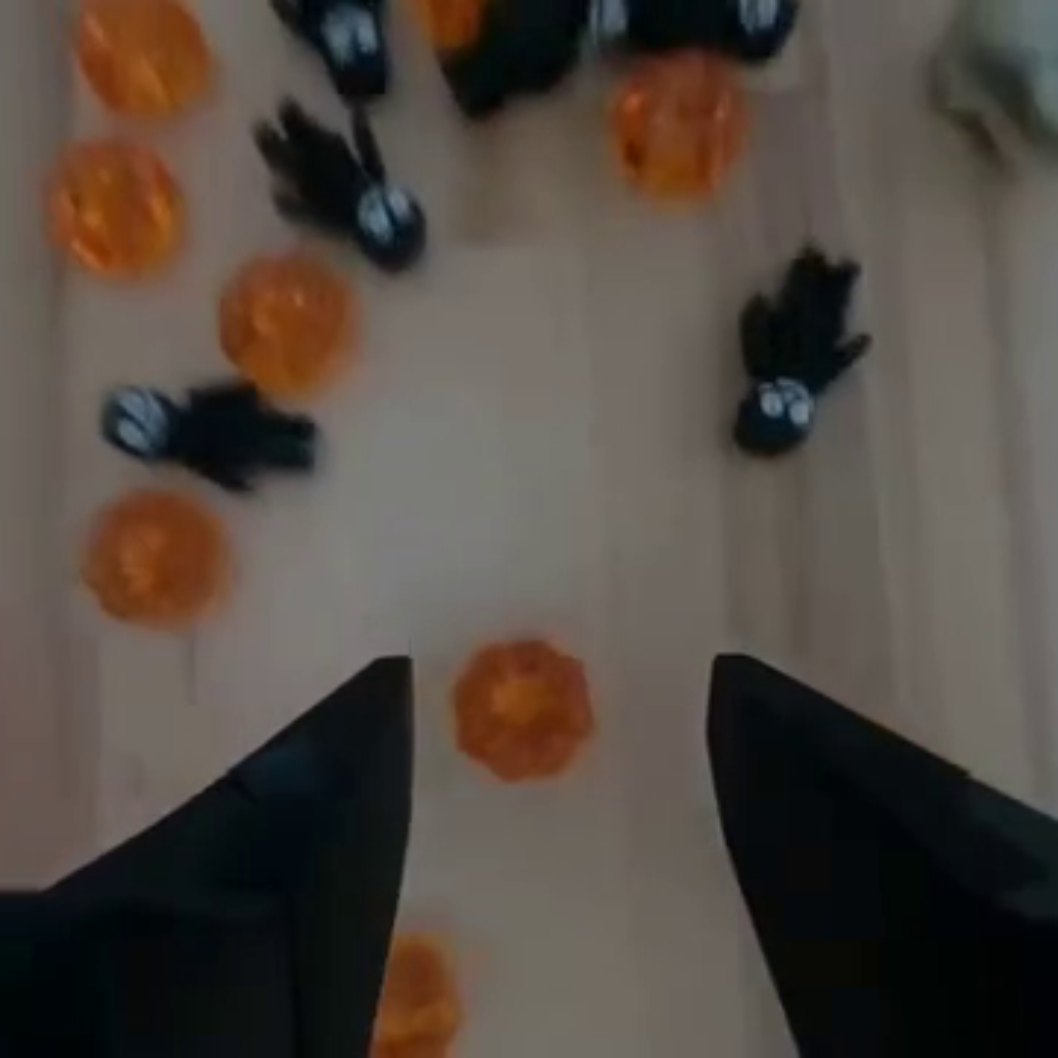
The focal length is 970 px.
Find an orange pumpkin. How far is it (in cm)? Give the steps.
Location: (680, 119)
Edges: (609, 124), (745, 124)
Size in the image = 745 - 609 = 136 px
Actual size ~ 2.4 cm
Depth = focal length * actual size / size in the image = 970 * 2.4 / 136 = 17.1 cm
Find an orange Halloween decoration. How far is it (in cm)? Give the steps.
Location: (524, 706)
Edges: (524, 642), (524, 780)
Size in the image = 780 - 642 = 138 px
Actual size ~ 2.3 cm
Depth = focal length * actual size / size in the image = 970 * 2.3 / 138 = 16.2 cm
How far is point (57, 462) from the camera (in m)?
0.170
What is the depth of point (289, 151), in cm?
16.7
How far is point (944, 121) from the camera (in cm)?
17.4
